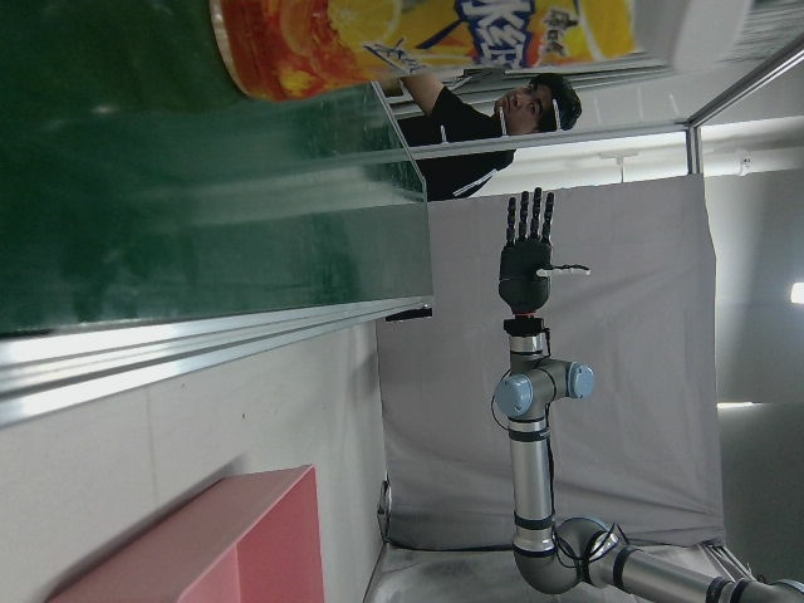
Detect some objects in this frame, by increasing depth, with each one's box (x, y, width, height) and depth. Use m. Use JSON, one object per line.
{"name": "pink box", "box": [50, 466, 274, 137], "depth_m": 0.681}
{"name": "gray curtain", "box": [377, 176, 347, 374], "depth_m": 1.605}

